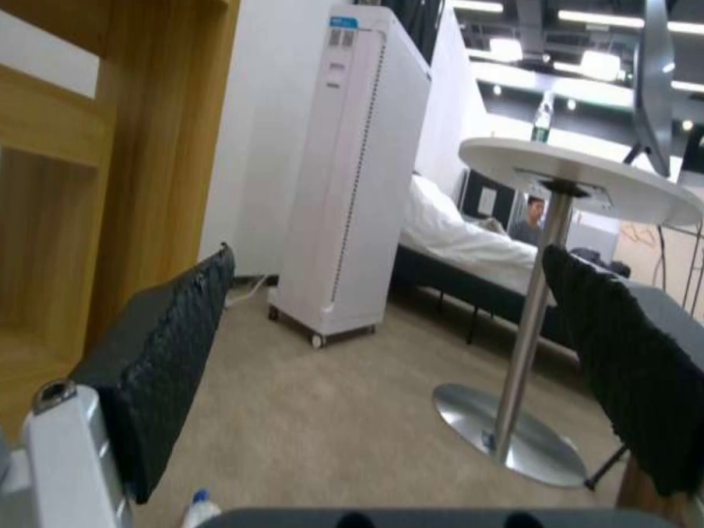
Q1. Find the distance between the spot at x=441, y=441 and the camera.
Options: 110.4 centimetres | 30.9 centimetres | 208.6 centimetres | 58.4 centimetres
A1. 110.4 centimetres

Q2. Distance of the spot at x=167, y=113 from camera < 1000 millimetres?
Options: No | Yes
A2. Yes

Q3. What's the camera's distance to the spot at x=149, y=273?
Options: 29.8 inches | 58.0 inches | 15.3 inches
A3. 29.8 inches

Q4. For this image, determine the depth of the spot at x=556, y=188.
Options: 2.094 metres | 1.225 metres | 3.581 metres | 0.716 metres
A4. 1.225 metres

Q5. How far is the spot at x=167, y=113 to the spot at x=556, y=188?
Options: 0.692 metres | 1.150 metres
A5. 1.150 metres

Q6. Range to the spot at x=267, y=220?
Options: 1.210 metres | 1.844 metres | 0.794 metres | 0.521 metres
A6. 1.844 metres

